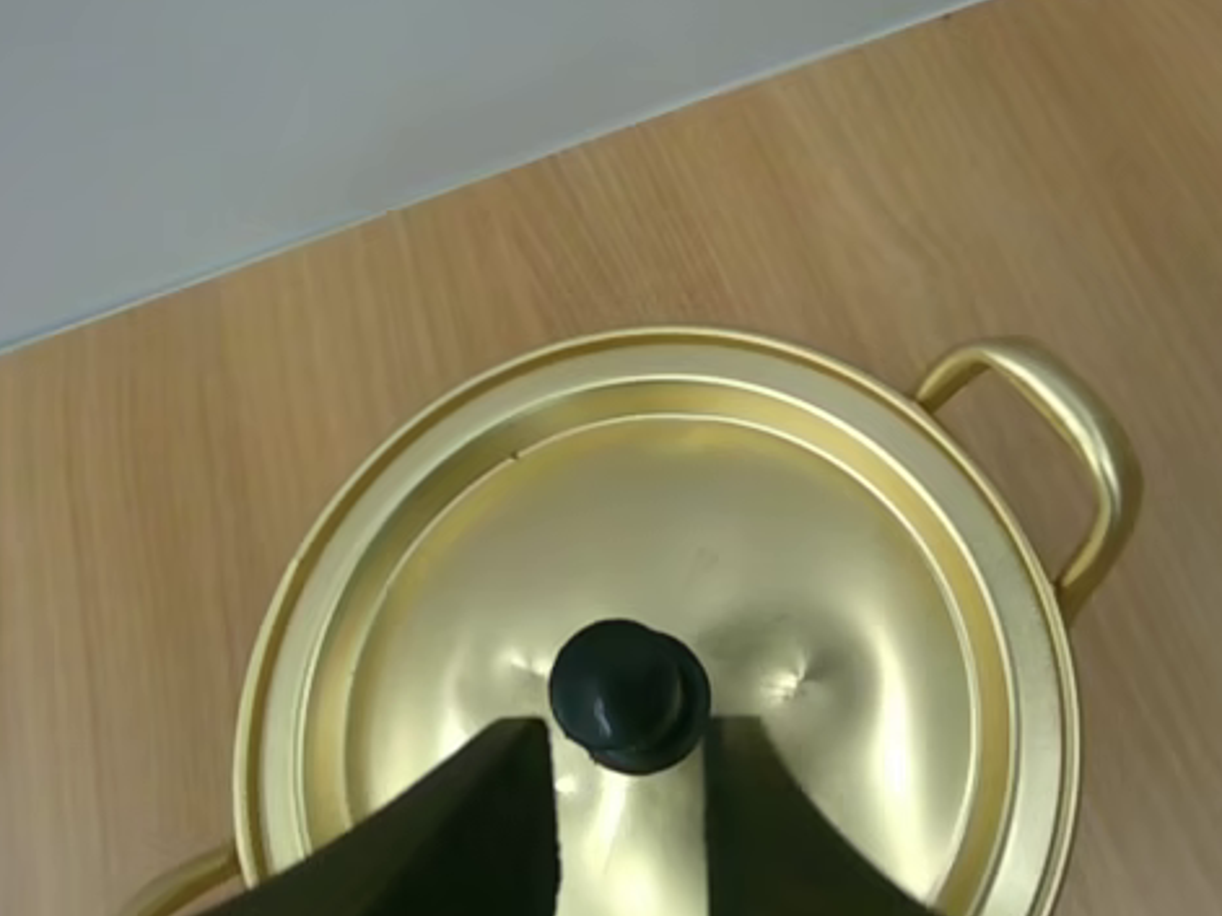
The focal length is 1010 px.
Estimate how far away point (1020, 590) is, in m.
0.196
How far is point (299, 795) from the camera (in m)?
0.207
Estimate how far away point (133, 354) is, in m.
0.329
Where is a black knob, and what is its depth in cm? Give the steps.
Pixel: (634, 694)
Edge pixels: (602, 766), (656, 631)
Size in the image = √((656 - 602)² + (766 - 631)²) = 145 px
Real size ≈ 2.5 cm
Distance = focal length × real size / size in the image = 1010 × 2.5 / 145 = 17.4 cm
